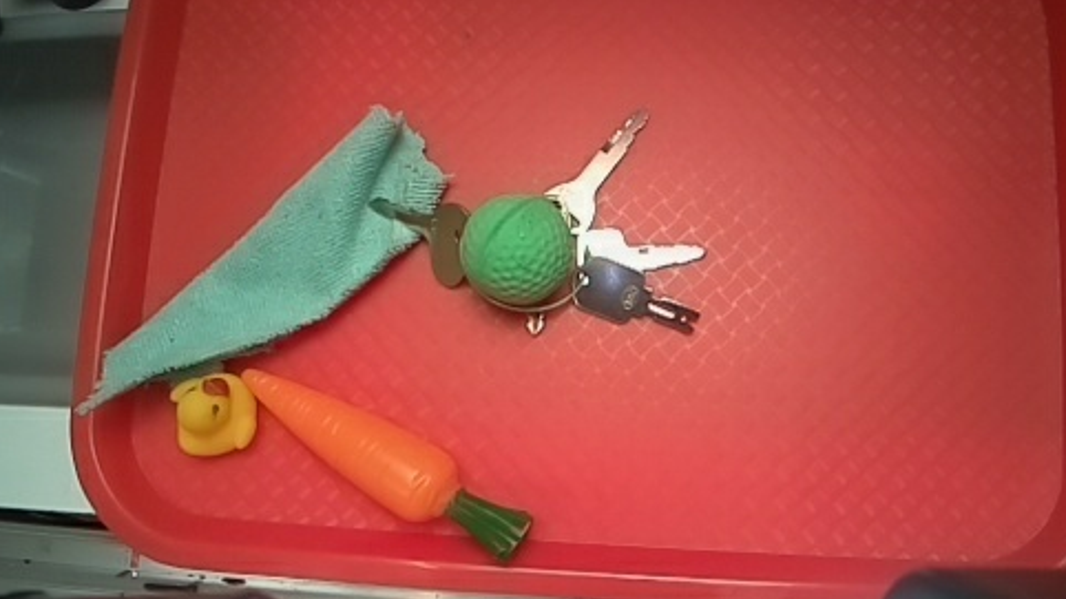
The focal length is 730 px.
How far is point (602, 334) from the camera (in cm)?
29.6
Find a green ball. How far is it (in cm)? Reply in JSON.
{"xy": [516, 253], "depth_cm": 26.0}
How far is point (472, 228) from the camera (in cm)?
26.6
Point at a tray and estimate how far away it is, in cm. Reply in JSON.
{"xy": [870, 476], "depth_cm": 28.7}
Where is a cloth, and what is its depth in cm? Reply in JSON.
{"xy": [293, 257], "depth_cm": 29.8}
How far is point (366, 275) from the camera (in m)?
0.296
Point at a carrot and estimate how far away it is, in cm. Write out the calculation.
Pixel: (370, 463)
Edges: (267, 372), (513, 552)
Size in pixels = √((513 - 267)² + (552 - 372)²) = 305 px
True size ≈ 12.5 cm
Distance = focal length × true size / size in pixels = 730 × 12.5 / 305 = 29.9 cm
